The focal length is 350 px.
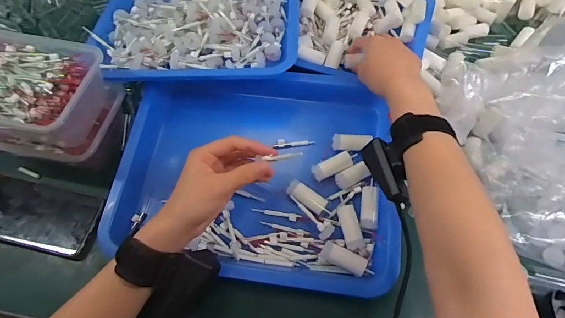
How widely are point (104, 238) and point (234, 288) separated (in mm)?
157

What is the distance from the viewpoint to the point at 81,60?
0.406 metres

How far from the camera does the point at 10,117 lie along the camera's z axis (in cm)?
36.4

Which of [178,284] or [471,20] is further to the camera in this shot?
[471,20]

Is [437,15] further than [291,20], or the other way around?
[437,15]

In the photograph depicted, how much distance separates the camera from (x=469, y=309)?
23.9 cm

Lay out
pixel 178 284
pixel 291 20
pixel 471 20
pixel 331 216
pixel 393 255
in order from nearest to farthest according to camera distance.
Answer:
pixel 178 284, pixel 393 255, pixel 331 216, pixel 291 20, pixel 471 20

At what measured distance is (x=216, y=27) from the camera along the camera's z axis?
17.88 inches

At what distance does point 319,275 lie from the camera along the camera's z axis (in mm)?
388

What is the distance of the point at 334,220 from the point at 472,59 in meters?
0.334

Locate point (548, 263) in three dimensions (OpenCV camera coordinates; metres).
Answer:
(0.301, 0.118, 0.400)

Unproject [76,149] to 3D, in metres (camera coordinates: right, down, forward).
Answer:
(-0.247, -0.011, 0.423)

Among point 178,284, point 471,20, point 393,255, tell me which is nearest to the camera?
point 178,284

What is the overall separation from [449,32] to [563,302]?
38.4 centimetres

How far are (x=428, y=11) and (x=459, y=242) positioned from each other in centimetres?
39.6

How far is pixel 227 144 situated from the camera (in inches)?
14.05

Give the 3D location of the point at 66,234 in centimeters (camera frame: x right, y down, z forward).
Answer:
(-24.8, 8.6, 40.5)

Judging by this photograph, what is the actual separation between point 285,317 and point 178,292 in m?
0.126

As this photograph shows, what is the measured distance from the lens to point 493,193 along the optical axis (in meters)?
0.380

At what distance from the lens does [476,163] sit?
17.95 inches

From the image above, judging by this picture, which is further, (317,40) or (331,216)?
(317,40)

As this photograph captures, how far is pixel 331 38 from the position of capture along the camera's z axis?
51.3 centimetres

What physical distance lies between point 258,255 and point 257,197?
0.223 feet
